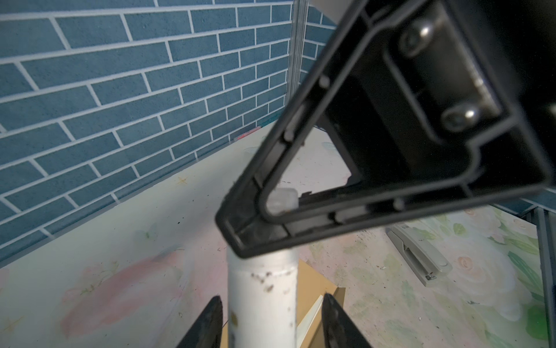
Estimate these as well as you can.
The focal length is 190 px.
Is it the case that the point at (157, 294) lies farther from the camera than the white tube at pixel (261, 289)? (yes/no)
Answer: Yes.
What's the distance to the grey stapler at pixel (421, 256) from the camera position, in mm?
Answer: Around 332 millimeters.
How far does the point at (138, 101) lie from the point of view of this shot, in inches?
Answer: Around 15.8 inches.
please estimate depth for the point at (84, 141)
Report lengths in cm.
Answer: Around 36.9 centimeters.
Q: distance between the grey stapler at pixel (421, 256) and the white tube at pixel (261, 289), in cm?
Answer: Around 38.0 centimeters.
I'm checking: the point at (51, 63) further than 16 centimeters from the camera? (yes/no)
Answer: Yes.
